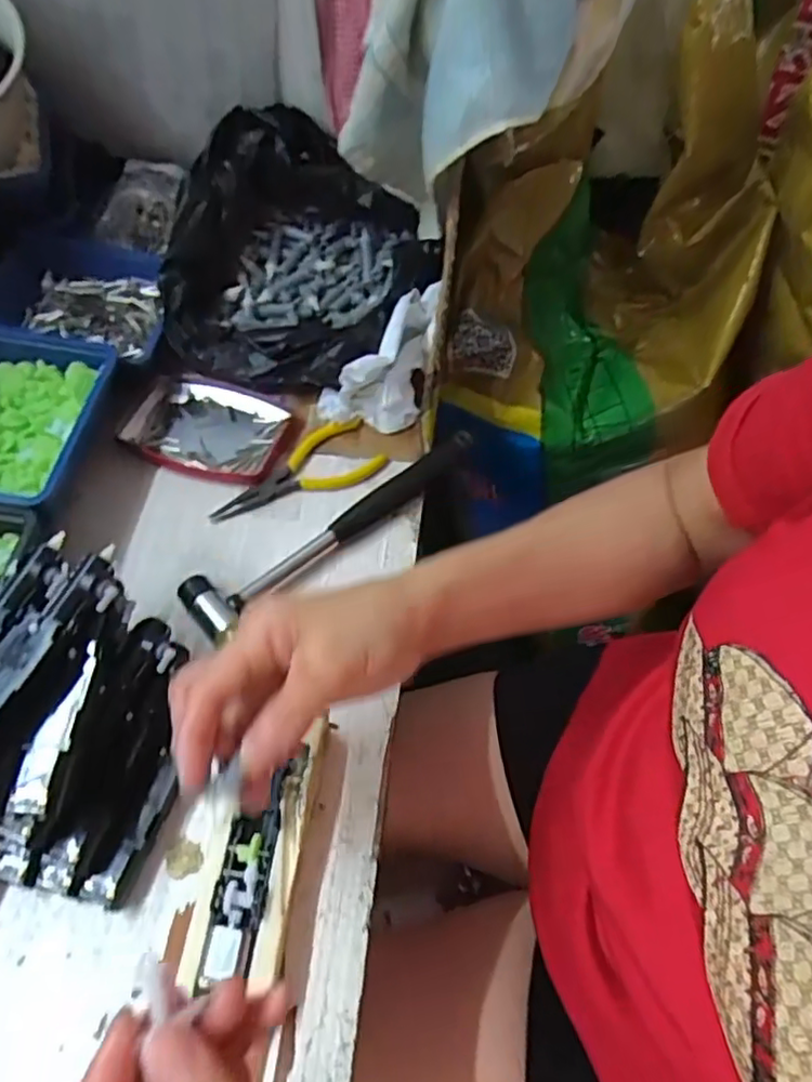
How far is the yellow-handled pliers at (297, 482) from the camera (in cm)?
47.7
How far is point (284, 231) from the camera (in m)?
0.48
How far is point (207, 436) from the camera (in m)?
0.49
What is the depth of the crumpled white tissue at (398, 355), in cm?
49.3
